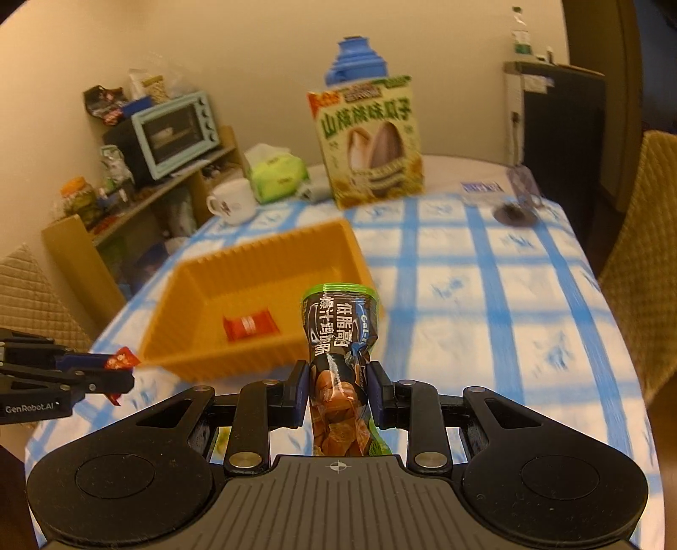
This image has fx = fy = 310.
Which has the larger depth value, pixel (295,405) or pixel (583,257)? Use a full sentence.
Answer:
In terms of distance to the camera, between pixel (295,405) and pixel (583,257) the larger belongs to pixel (583,257).
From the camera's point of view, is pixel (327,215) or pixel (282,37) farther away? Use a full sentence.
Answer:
For pixel (282,37) versus pixel (327,215), the deeper object is pixel (282,37).
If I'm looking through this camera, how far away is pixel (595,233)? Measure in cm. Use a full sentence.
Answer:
The distance from the camera to pixel (595,233) is 80.9 cm.
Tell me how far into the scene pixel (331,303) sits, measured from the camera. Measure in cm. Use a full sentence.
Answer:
From the lens, pixel (331,303) is about 15.9 cm away.
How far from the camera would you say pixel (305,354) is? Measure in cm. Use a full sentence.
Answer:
The distance from the camera to pixel (305,354) is 32.8 cm.
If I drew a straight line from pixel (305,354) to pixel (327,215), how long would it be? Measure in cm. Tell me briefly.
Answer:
Straight-line distance, pixel (305,354) to pixel (327,215): 36.3 cm.
